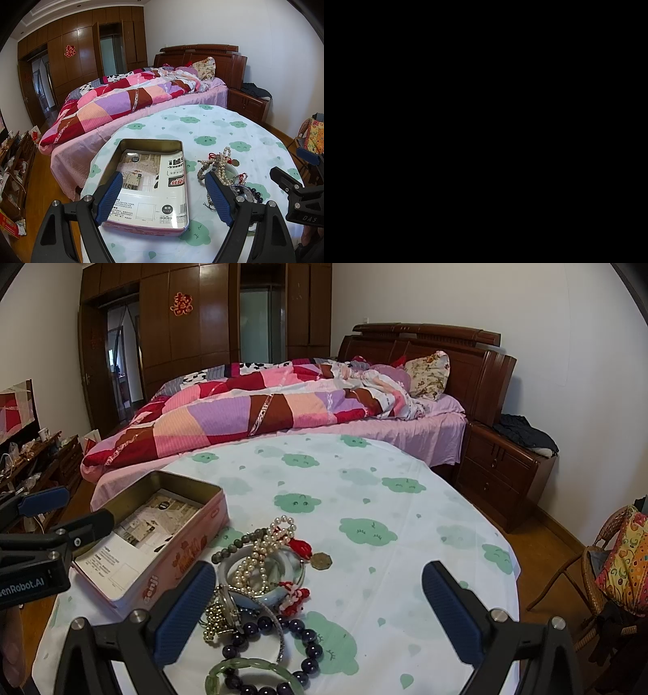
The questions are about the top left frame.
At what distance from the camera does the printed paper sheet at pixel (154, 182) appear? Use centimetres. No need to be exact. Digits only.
24
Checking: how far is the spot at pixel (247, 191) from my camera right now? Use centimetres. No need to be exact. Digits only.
18
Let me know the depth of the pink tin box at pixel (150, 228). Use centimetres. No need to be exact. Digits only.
13
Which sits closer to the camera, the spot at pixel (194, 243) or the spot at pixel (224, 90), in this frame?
spot at pixel (194, 243)
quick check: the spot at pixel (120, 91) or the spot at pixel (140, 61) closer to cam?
spot at pixel (120, 91)
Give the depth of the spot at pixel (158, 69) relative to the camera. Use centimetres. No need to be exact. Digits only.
155
